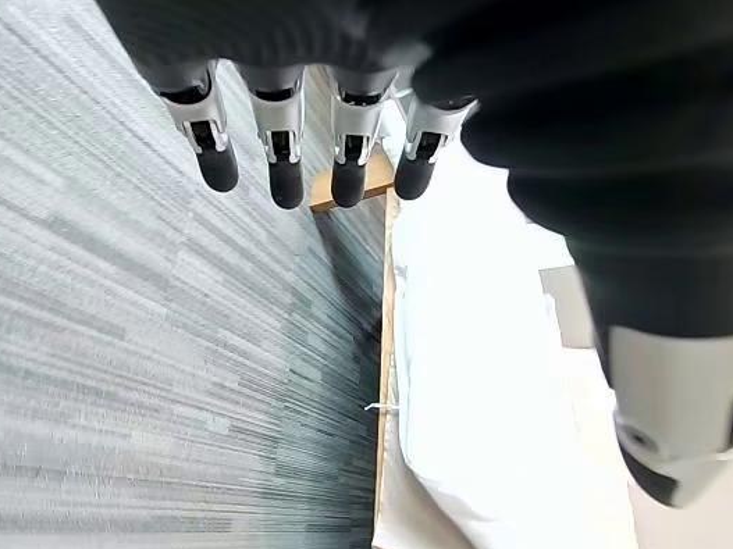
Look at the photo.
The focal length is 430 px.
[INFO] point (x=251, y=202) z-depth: 0.957 metres
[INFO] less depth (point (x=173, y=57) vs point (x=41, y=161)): Point (x=173, y=57)
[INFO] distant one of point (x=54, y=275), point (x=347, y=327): Point (x=347, y=327)
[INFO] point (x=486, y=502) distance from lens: 0.692 metres
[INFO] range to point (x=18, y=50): 0.546 metres
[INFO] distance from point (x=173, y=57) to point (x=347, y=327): 1.228 metres
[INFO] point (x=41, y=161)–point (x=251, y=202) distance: 0.438 metres
